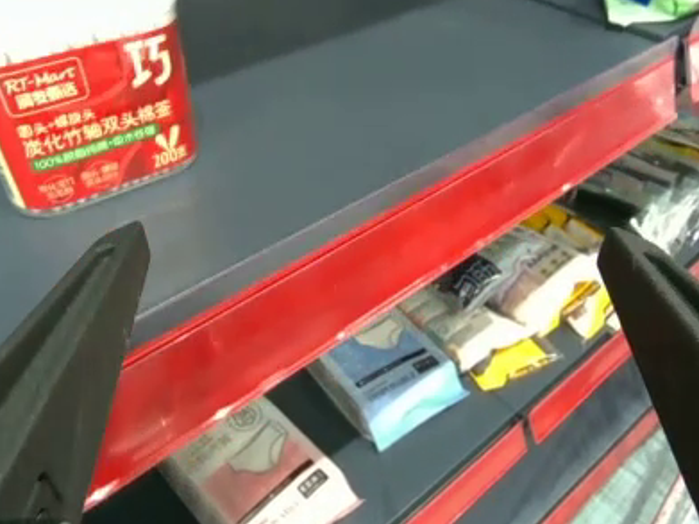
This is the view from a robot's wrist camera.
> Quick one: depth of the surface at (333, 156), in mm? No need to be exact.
277
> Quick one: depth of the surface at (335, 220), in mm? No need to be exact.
243
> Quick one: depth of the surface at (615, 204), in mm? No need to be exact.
848
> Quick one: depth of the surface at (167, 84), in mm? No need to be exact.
240
